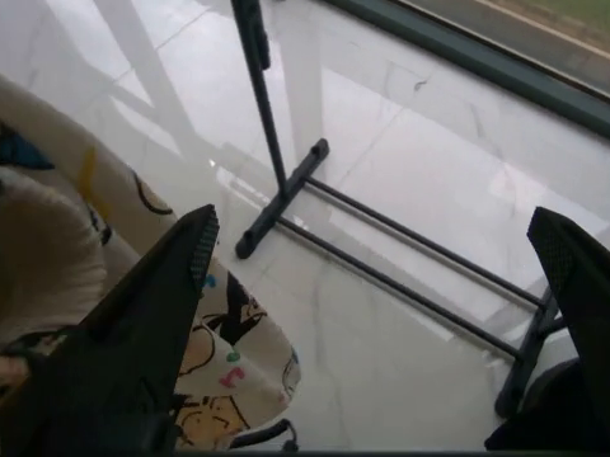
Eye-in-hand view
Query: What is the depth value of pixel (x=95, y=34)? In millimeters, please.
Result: 1538 millimeters
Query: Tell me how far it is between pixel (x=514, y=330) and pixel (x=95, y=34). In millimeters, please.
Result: 1691 millimeters
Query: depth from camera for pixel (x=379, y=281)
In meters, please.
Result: 1.064 meters
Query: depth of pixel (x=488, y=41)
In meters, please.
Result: 1.291 meters
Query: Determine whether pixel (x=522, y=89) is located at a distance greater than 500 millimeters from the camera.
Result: Yes
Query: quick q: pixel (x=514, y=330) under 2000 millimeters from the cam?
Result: Yes
